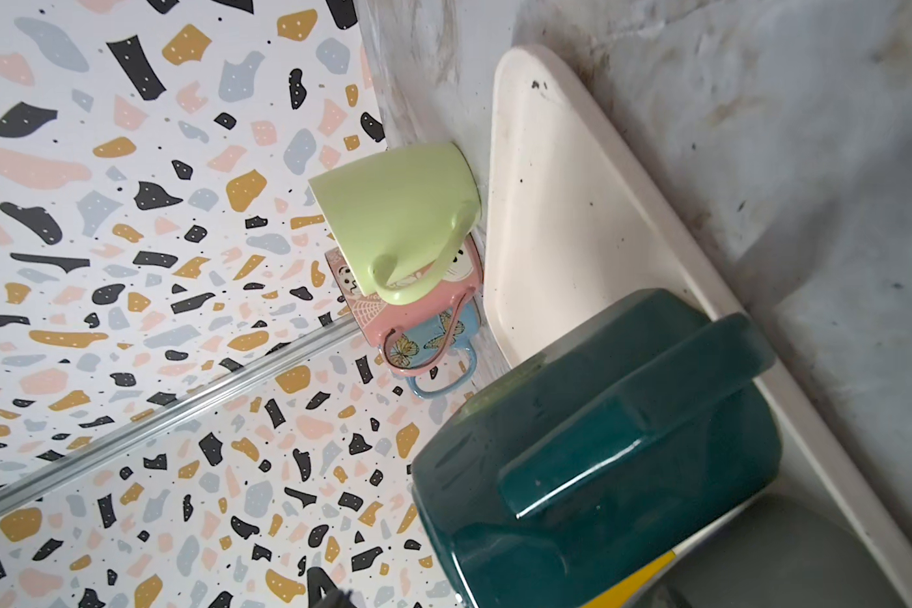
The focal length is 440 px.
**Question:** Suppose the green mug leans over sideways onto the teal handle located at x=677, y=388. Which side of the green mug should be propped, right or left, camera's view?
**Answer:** Right

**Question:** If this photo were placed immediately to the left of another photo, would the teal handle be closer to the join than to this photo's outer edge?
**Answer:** Yes

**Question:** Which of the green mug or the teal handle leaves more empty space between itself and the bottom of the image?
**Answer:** The green mug

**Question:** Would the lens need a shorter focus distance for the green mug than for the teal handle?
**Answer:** No

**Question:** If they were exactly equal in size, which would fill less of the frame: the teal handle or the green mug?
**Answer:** The green mug

